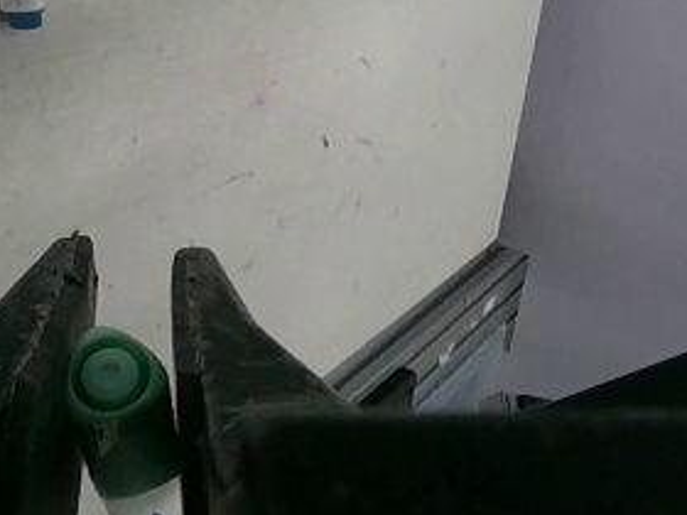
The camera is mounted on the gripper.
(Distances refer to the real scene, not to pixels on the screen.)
What is the distance between the point at (599, 62) and the point at (572, 128), measured point to point? -> approximately 55 mm
Need to know the nearer one: the point at (599, 62) or the point at (307, 273). -> the point at (307, 273)
What is the direct line distance between the point at (587, 20) and the point at (187, 199)? -> approximately 433 mm
Let me know the depth of the point at (587, 20). -> approximately 718 mm
